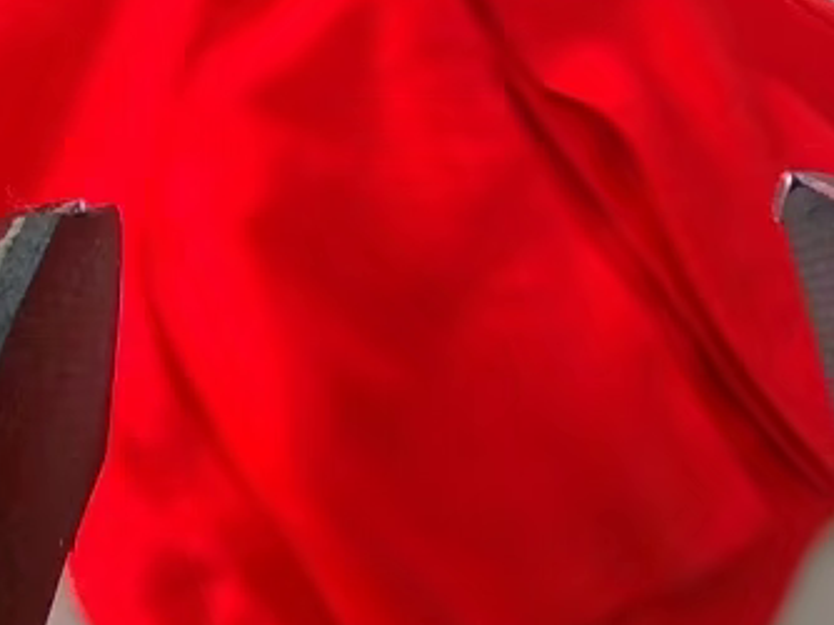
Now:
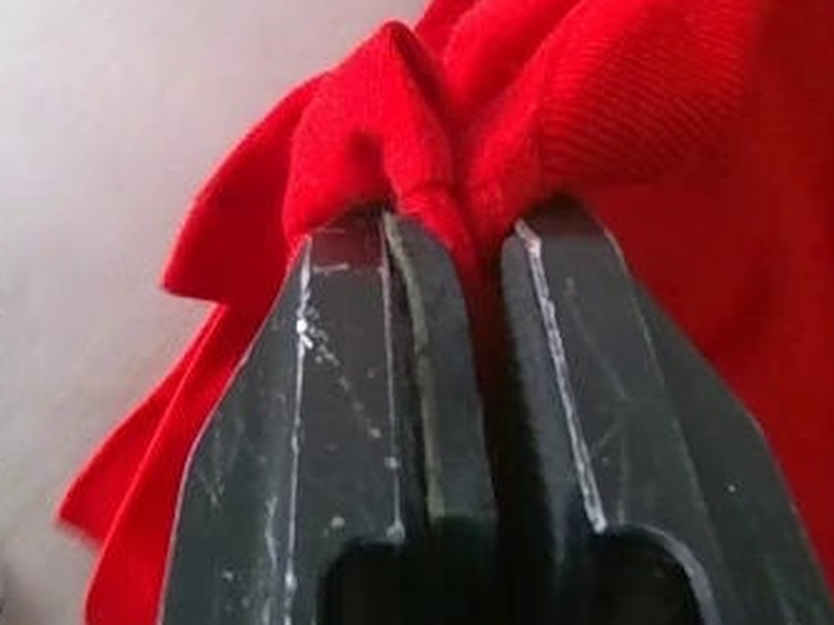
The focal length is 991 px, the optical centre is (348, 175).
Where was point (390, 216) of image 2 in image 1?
on the gripper
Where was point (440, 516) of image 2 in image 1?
on the gripper
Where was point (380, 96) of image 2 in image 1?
moved
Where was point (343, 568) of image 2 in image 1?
on the gripper
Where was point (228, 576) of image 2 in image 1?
on the gripper
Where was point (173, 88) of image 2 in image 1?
out of view
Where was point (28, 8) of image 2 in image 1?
out of view
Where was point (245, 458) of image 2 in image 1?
on the gripper
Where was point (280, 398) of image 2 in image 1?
on the gripper
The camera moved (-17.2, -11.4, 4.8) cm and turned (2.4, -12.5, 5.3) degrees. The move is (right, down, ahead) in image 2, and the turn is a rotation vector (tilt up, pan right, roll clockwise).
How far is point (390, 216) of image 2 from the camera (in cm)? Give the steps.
In image 1: it moves with the camera, so can't triangulate
Estimated depth ≈ 8.0 cm
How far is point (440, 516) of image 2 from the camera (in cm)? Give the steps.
In image 1: it moves with the camera, so can't triangulate
Estimated depth ≈ 5.8 cm
